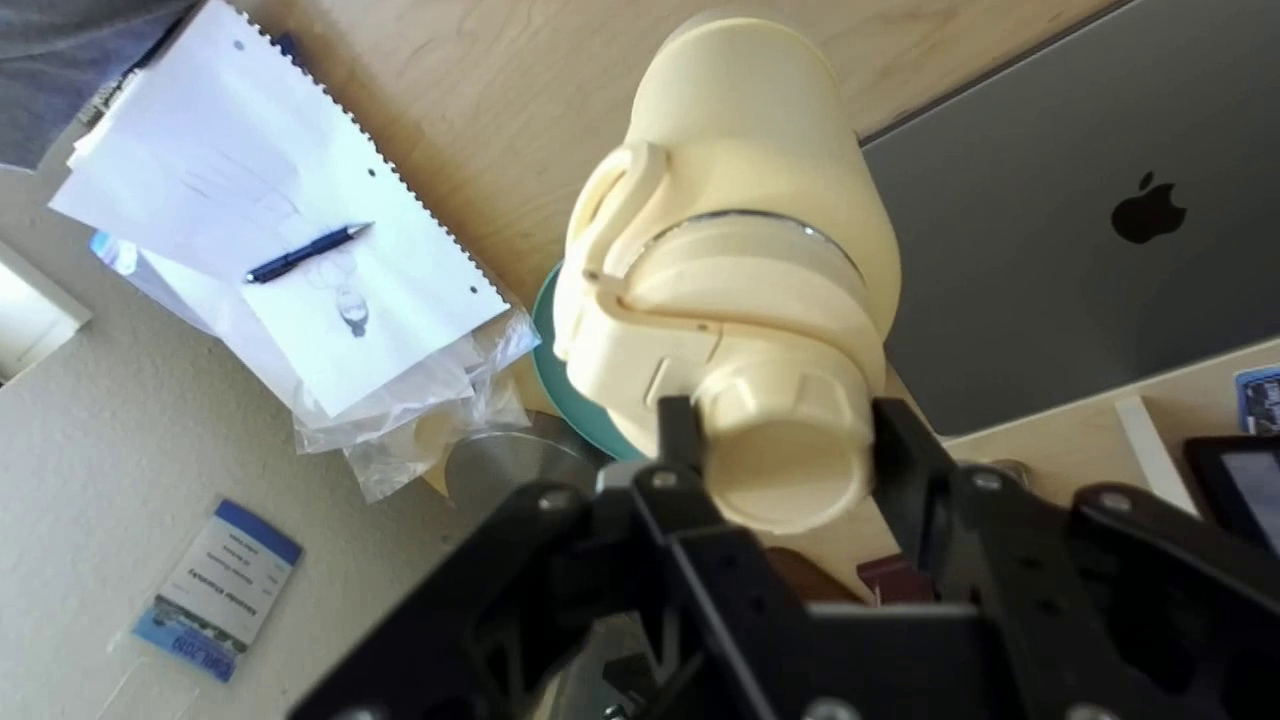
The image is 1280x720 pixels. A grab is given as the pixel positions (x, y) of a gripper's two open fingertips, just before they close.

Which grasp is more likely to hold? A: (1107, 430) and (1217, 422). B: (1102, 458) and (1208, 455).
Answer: B

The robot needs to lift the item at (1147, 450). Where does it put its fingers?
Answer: [[1133, 474], [1177, 440]]

